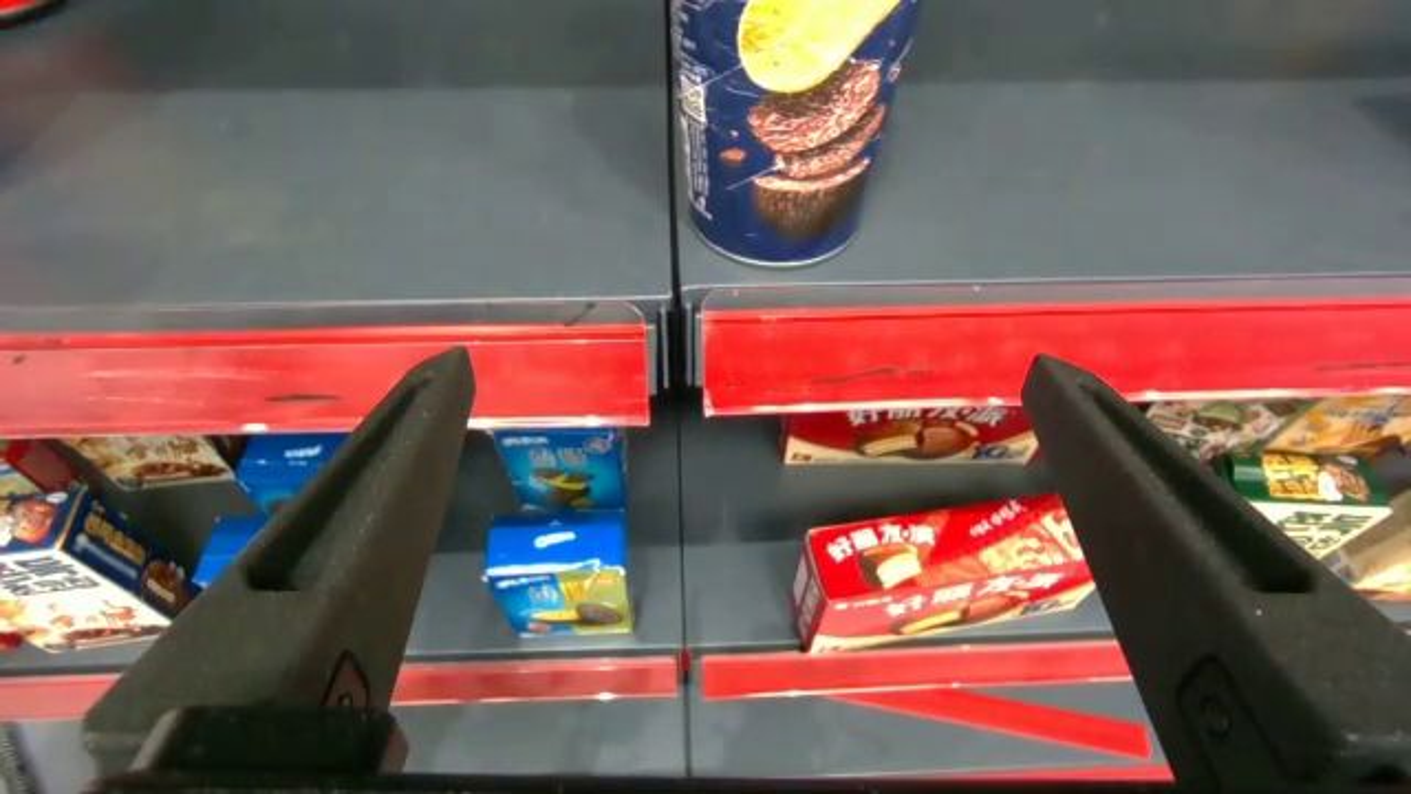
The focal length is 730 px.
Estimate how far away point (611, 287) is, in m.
0.26
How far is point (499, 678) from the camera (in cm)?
54.5
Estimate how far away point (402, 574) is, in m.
0.09
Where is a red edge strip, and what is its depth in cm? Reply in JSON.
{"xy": [569, 680], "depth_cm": 54.5}
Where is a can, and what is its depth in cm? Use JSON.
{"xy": [785, 62], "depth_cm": 20.8}
